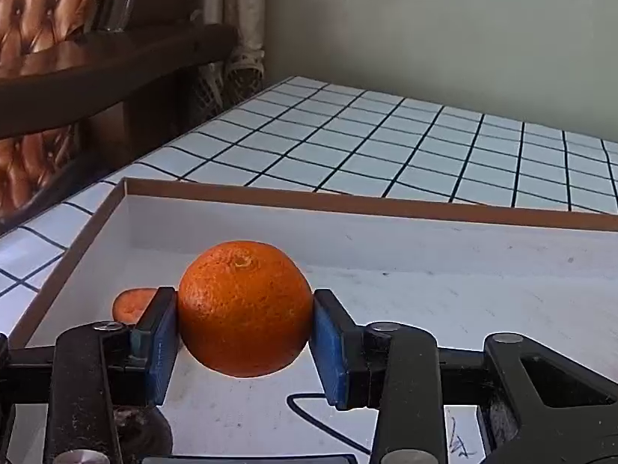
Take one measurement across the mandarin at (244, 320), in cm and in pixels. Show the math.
Physical size ≈ 3.6 cm
Edges: (244, 240), (244, 378)
Apparent size = 378 - 240 = 138 px
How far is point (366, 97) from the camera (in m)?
0.618
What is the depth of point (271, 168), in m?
0.440
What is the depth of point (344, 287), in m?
0.290
